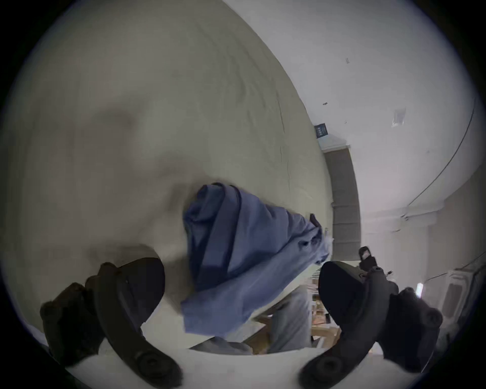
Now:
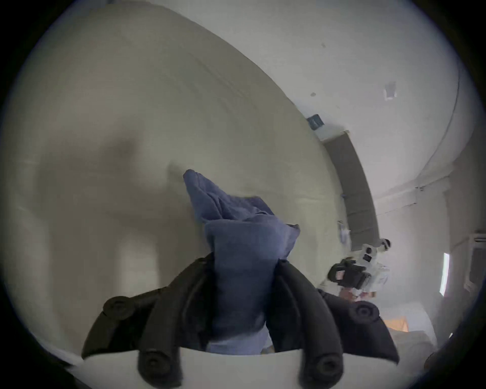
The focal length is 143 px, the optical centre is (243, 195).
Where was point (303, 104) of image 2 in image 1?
[313, 111]
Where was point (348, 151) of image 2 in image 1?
[345, 165]
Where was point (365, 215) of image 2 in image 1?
[350, 228]
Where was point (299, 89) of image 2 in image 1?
[312, 96]
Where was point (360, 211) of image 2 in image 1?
[346, 223]
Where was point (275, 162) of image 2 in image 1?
[281, 142]
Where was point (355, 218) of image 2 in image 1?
[340, 229]
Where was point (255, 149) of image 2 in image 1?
[267, 123]
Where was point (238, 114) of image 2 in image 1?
[258, 92]
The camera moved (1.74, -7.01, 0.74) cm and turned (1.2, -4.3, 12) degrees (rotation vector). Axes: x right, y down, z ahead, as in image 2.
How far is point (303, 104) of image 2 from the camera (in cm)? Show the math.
Match in image 1: (313, 111)
Lens distortion: too large to triangulate
Estimated depth: about 96.1 cm
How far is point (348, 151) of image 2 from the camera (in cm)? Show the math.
Match in image 1: (345, 165)
Lens distortion: too large to triangulate
Estimated depth: about 111.7 cm
